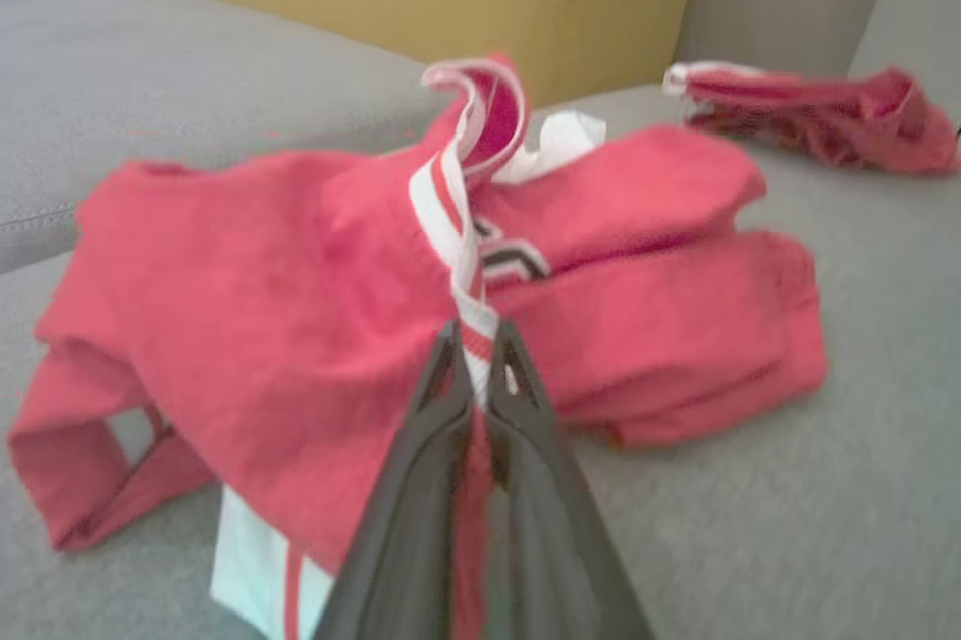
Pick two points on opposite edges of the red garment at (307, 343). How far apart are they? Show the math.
Physical span ≈ 20.4 cm
Opposite edges: (9, 440), (748, 201)
Span in the image = √((748 - 9)² + (440 - 201)²) = 777 px
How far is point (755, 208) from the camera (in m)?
0.27
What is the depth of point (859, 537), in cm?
13.3
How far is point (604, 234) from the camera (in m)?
0.15
